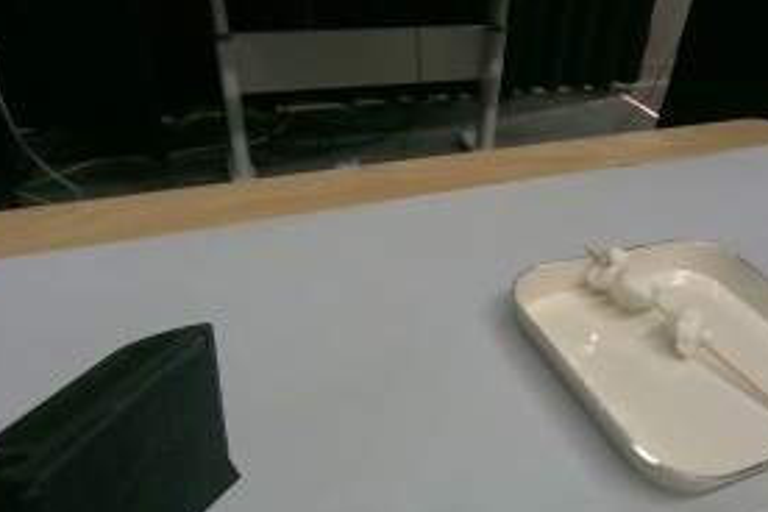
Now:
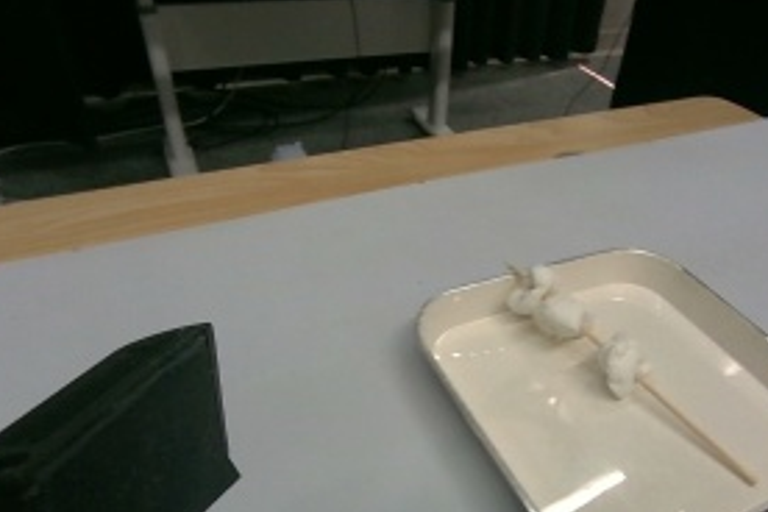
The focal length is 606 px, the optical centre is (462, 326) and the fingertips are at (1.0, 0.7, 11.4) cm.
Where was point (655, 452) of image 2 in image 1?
[719, 401]
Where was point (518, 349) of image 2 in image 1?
[597, 318]
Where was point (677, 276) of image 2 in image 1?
[734, 265]
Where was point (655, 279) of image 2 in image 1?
[713, 267]
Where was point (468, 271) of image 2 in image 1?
[546, 255]
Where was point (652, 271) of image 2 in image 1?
[711, 260]
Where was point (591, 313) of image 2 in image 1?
[659, 289]
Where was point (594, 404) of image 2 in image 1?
[663, 363]
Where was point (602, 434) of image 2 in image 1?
[672, 387]
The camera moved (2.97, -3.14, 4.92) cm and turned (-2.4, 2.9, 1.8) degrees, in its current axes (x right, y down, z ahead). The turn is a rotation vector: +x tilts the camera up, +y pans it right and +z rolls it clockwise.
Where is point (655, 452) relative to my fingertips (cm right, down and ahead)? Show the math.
Same point in image 1: (719, 401)
Lens distortion: small
Without the rotation = (719, 401) rotated by (2.4, -2.9, -1.8) degrees = (684, 367)
Shift in y = 367 − 452 = -85 px
Pixels from centre = 367 − 326 = 41 px
Depth = (focal length × move down − pixels from centre × move ahead) ÷ shift = (606 × (-3.14) − 41 × 4.92) ÷ (-85) = (-1902.84 − 201.72) ÷ (-85) = -2104.56 ÷ (-85) = 24.8 cm
Right of the camera = (x − centre x) × depth ÷ focal length = (655 − 462) × 24.8 ÷ 606 = 7.9 cm
Down from the camera = (y − centre y) × depth ÷ focal length = (452 − 326) × 24.8 ÷ 606 = 5.2 cm
Offset = (right, down, depth) − fingertips = (7.9, 5.2, 24.8) − (1.0, 0.7, 11.4) = (6.9, 4.5, 13.4) cm
Between the fingers? no
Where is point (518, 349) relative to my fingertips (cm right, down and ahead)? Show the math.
Same point in image 1: (597, 318)
Lens distortion: small
Without the rotation = (597, 318) rotated by (2.4, -2.9, -1.8) degrees = (565, 289)
Shift in y = 289 − 349 = -60 px
Pixels from centre = 289 − 326 = -37 px
Depth = (focal length × move down − pixels from centre × move ahead) ÷ shift = (606 × (-3.14) − (-37) × 4.92) ÷ (-60) = (-1902.84 − (-182.04)) ÷ (-60) = -1720.8 ÷ (-60) = 28.7 cm
Right of the camera = (x − centre x) × depth ÷ focal length = (518 − 462) × 28.7 ÷ 606 = 2.7 cm
Down from the camera = (y − centre y) × depth ÷ focal length = (349 − 326) × 28.7 ÷ 606 = 1.1 cm
Offset = (right, down, depth) − fingertips = (2.7, 1.1, 28.7) − (1.0, 0.7, 11.4) = (1.7, 0.4, 17.3) cm
Between the fingers? no
